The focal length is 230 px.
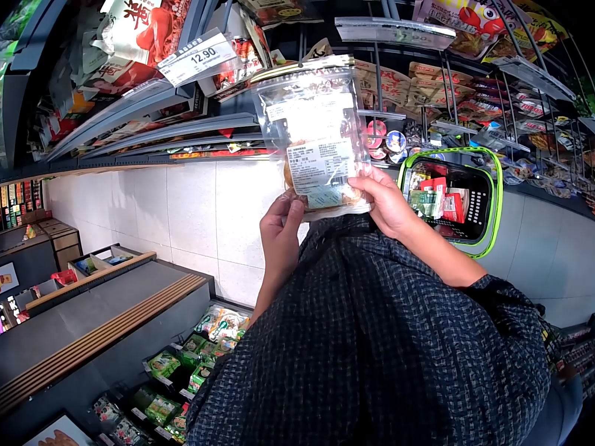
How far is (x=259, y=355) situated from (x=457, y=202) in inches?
49.28

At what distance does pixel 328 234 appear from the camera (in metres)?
0.46

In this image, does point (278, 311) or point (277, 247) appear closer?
point (278, 311)

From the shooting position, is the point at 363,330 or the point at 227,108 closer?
the point at 363,330

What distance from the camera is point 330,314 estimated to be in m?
0.28

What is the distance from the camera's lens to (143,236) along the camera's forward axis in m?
2.15

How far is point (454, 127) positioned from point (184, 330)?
192.4 centimetres

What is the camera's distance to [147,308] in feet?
3.77

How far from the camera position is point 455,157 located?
41.31 inches

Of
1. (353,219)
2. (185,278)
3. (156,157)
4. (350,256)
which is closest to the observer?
(350,256)

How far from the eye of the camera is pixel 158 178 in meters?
1.90

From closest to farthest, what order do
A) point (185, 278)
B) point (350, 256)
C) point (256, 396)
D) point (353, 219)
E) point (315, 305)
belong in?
point (256, 396) → point (315, 305) → point (350, 256) → point (353, 219) → point (185, 278)

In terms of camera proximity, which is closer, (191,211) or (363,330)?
(363,330)

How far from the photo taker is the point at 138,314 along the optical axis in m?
1.06

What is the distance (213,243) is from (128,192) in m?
1.33

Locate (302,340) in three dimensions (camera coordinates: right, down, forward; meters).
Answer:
(0.007, 0.142, 0.253)

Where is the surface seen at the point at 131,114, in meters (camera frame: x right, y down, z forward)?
(-0.426, -0.286, 0.426)

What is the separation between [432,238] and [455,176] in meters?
1.16

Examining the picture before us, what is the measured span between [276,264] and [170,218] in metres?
1.95

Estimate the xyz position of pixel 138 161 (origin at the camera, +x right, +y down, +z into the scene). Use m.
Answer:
(-1.129, -0.449, 1.301)

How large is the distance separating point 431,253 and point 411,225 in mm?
64

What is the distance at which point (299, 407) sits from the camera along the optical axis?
172 mm

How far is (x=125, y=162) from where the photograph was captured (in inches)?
46.76
